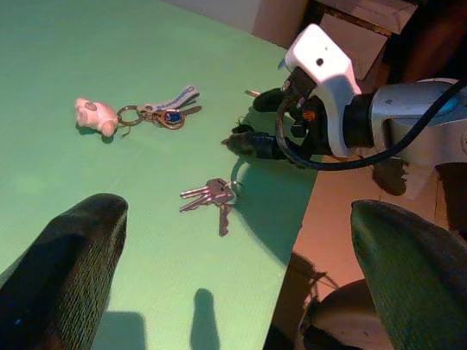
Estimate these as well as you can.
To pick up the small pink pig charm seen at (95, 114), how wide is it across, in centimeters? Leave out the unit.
2.6
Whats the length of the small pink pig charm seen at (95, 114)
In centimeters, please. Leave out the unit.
4.2
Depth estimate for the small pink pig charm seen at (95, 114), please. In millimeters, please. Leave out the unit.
324
